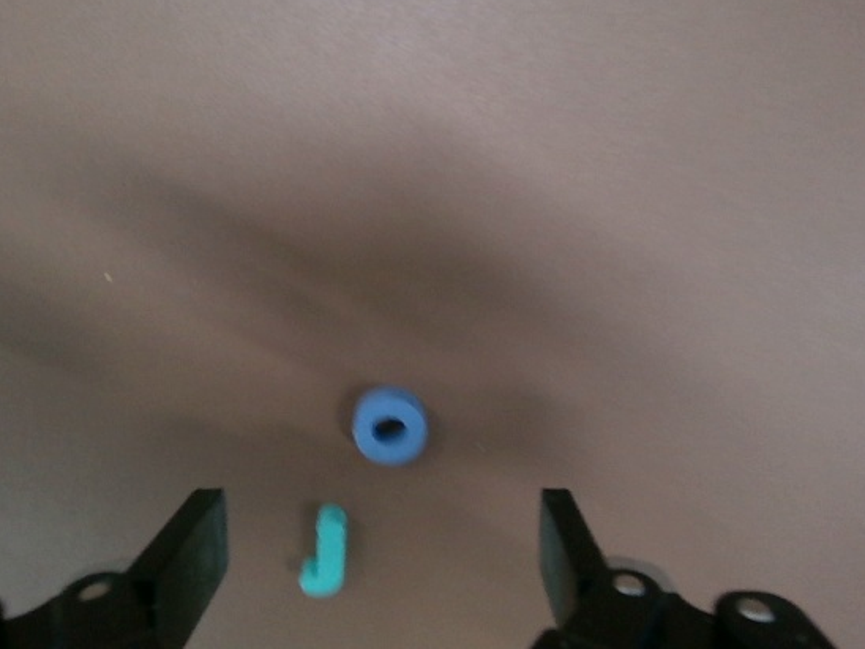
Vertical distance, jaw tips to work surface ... 52mm
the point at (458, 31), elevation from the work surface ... 0mm
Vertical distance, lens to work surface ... 193mm
